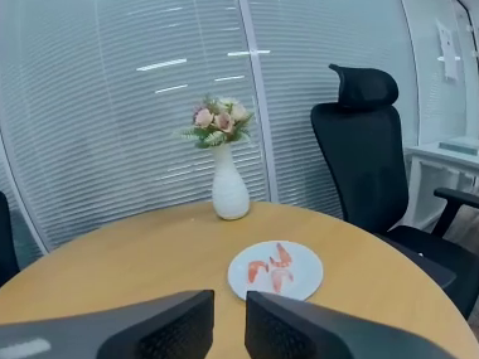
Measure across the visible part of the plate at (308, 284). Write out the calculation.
Physical size ≈ 15.5 cm
Opposite edges: (228, 269), (323, 271)
Apparent size = √((323 − 228)² + (271 − 269)²) = 95 px
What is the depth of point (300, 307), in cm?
7.9
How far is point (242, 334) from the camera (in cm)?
21.0
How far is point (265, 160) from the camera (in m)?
0.745
